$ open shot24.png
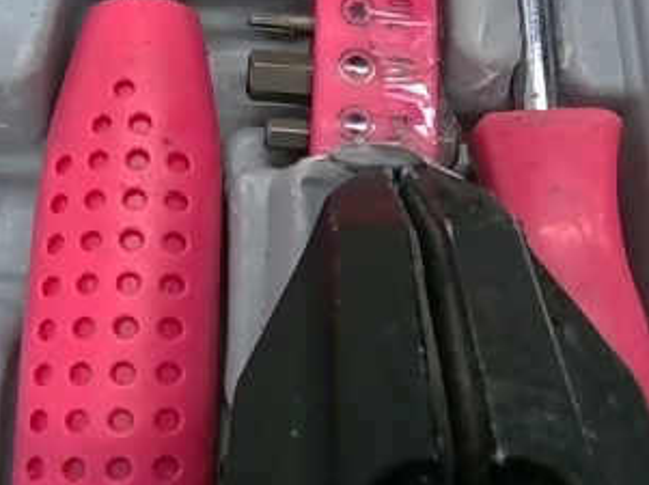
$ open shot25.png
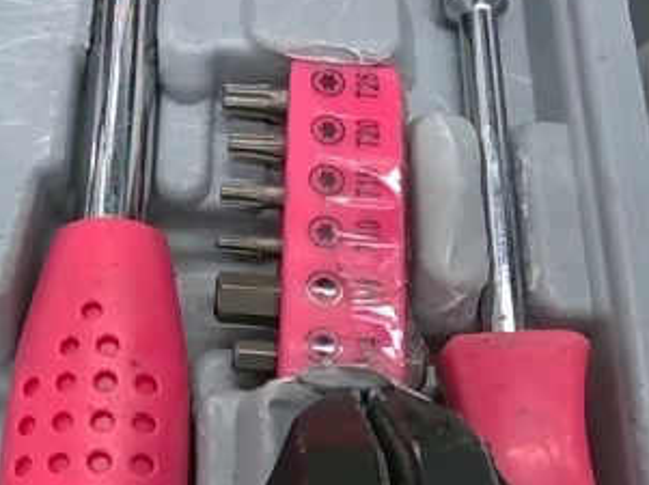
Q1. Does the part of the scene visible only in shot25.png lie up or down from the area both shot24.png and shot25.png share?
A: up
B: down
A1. A

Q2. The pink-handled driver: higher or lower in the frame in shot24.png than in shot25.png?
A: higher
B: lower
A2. A

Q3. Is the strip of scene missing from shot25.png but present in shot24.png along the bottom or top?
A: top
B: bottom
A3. B

